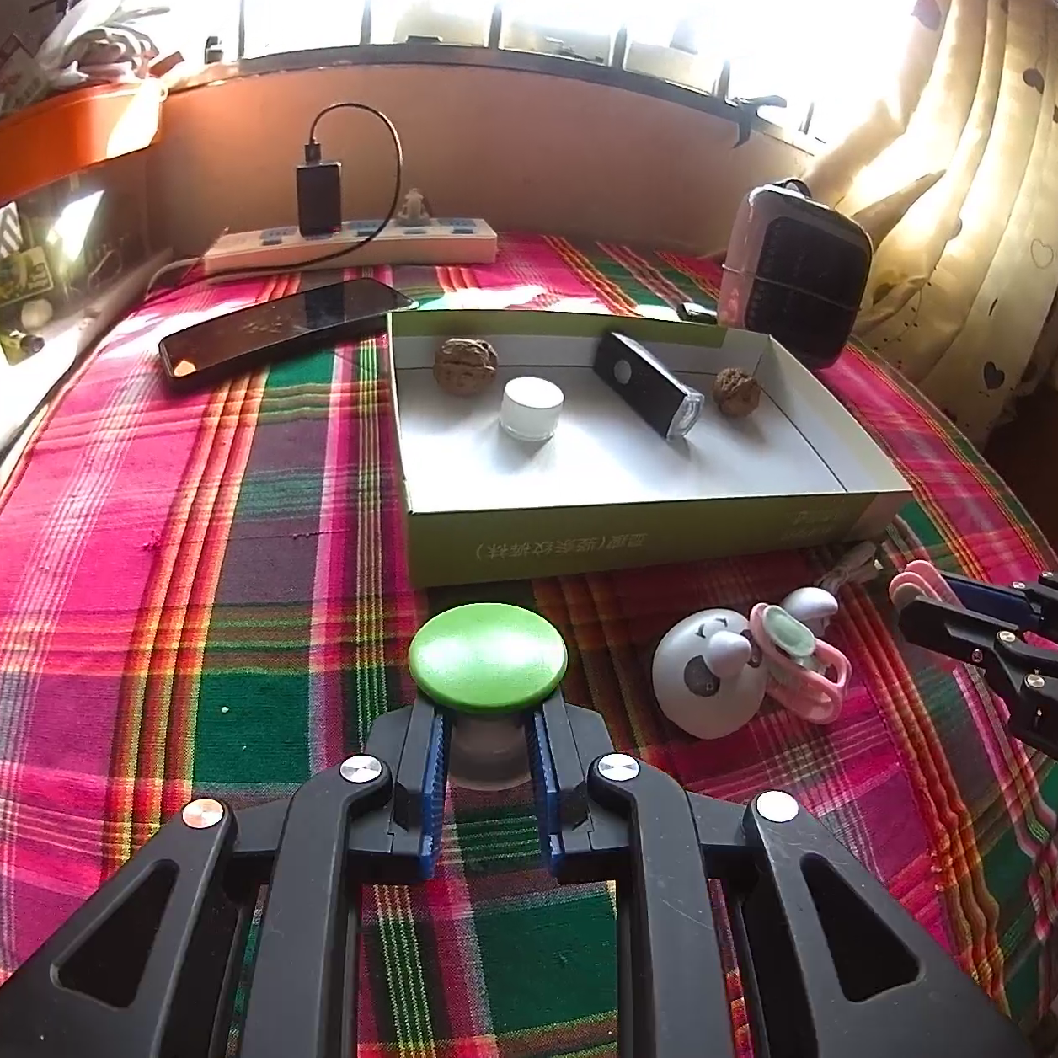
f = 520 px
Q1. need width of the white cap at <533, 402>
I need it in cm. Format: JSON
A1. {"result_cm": 2.6}

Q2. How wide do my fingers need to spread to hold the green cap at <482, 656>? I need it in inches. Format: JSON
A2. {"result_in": 1.3}

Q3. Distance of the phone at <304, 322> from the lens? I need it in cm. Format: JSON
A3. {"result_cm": 28.1}

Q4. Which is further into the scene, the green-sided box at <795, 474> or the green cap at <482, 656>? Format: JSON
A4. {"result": "green-sided box"}

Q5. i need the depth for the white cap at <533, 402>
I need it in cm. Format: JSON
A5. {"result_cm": 22.2}

